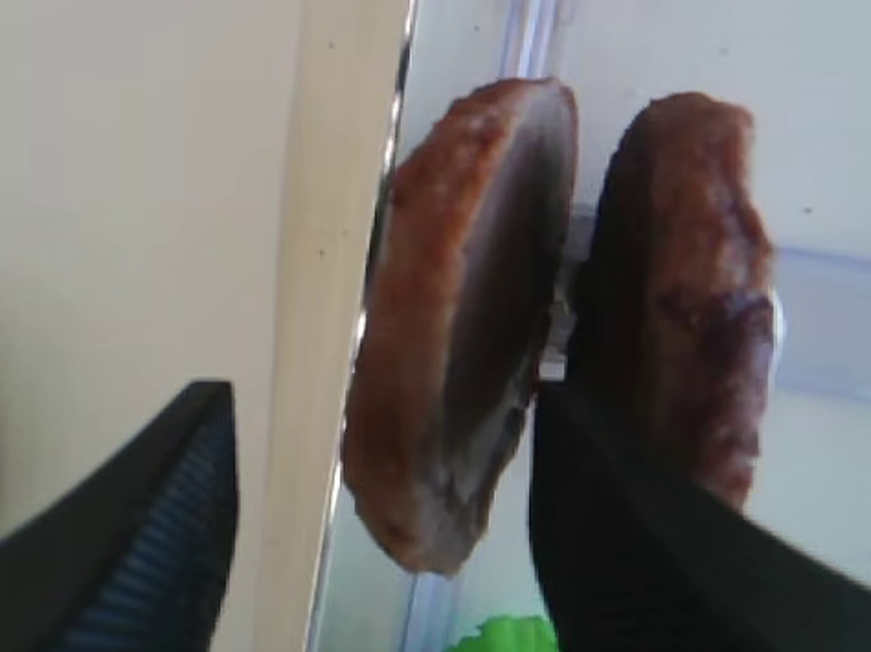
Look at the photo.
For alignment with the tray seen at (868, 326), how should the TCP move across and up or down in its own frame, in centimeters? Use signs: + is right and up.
11.0, -2.2
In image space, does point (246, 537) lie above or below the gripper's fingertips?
below
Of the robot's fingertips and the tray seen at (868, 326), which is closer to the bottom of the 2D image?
the robot's fingertips
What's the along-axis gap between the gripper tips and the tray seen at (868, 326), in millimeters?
79
